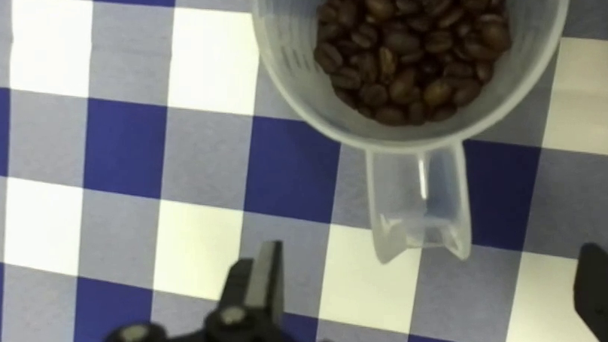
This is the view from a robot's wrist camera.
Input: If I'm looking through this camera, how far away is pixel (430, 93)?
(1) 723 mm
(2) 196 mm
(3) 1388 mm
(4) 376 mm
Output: 2
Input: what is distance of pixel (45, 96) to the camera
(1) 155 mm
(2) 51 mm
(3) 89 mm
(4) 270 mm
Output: 4
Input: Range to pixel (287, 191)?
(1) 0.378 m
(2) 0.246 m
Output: 2
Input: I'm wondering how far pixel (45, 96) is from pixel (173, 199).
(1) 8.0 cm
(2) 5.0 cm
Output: 1
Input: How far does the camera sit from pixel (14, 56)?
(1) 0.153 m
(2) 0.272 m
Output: 2
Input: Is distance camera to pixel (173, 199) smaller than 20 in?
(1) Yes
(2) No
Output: 1
